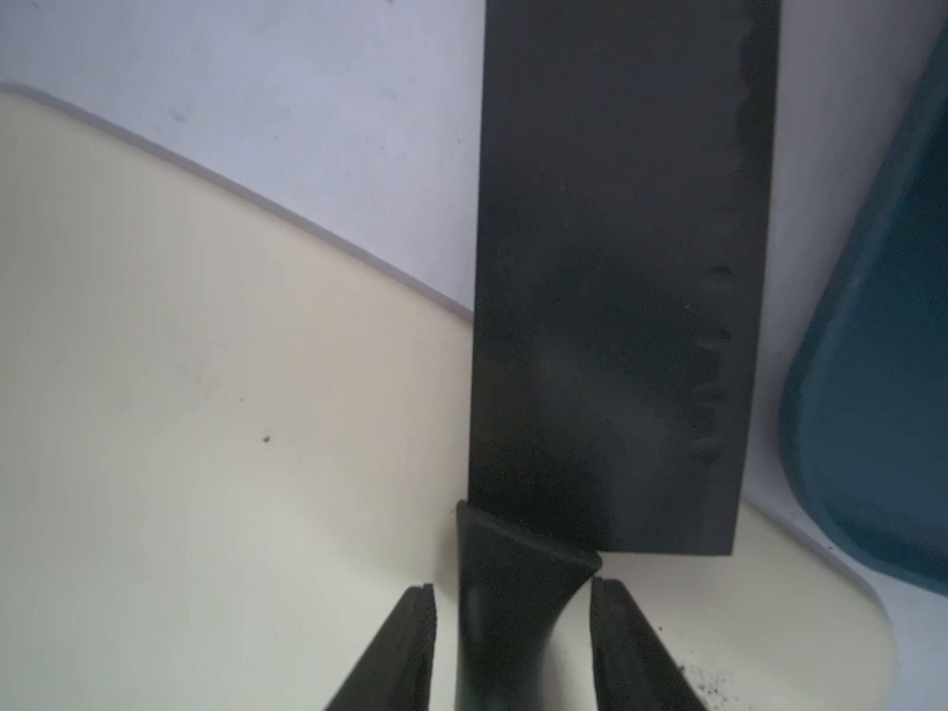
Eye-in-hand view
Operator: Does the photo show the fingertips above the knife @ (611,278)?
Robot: Nope.
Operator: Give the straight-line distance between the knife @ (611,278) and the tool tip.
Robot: 3.0 inches.
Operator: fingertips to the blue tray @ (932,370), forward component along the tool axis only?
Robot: 1.0 inches.
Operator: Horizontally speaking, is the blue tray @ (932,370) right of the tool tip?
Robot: Yep.
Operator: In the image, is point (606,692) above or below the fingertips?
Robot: Below.
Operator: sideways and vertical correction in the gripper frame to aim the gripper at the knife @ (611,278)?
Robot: 1.3 inches to the right, 2.4 inches up.
